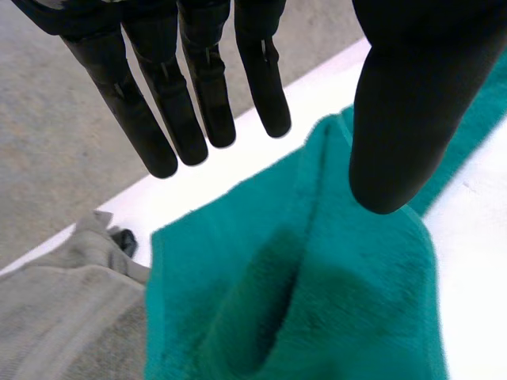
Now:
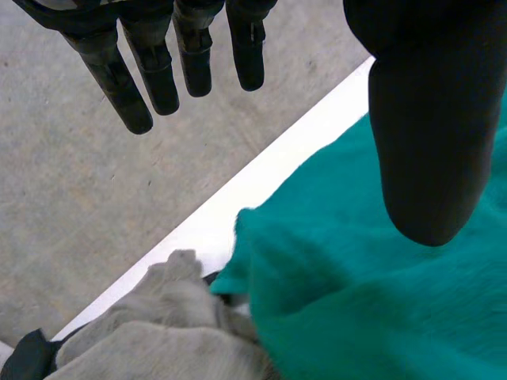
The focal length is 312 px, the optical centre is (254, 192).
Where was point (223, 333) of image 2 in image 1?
[111, 271]
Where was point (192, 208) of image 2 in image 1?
[125, 184]
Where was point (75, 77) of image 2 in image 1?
[17, 39]
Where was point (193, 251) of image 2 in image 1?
[111, 214]
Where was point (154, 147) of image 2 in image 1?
[94, 121]
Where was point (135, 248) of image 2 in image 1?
[62, 215]
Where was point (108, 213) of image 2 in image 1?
[37, 177]
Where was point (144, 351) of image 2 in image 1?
[39, 287]
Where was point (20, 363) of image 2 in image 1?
out of view
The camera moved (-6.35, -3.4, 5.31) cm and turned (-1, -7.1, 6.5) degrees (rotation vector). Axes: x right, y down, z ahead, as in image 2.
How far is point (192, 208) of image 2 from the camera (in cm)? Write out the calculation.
Same point in image 1: (125, 184)
Lens distortion: small
With the camera's turn undone = (125, 184) rotated by (1, 7.1, -6.5) degrees = (168, 191)
Disparity in x = 168 − 192 = -24 px
Pixels from centre = 168 − 254 = -86 px
Depth = (focal length × move right − pixels from centre × move ahead) ÷ disparity = (312 × (-6.35) − (-86) × 5.31) ÷ (-24) = (-1981.2 − (-456.66)) ÷ (-24) = -1524.54 ÷ (-24) = 63.5 cm
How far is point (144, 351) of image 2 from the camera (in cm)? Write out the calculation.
Same point in image 1: (39, 287)
Lens distortion: small
With the camera's turn undone = (39, 287) rotated by (1, 7.1, -6.5) degrees = (103, 295)
Disparity in y = 295 − 351 = -56 px
Pixels from centre = 295 − 192 = 103 px
Depth = (focal length × move down − pixels from centre × move ahead) ÷ disparity = (312 × (-3.4) − 103 × 5.31) ÷ (-56) = (-1060.8 − 546.93) ÷ (-56) = -1607.73 ÷ (-56) = 28.7 cm
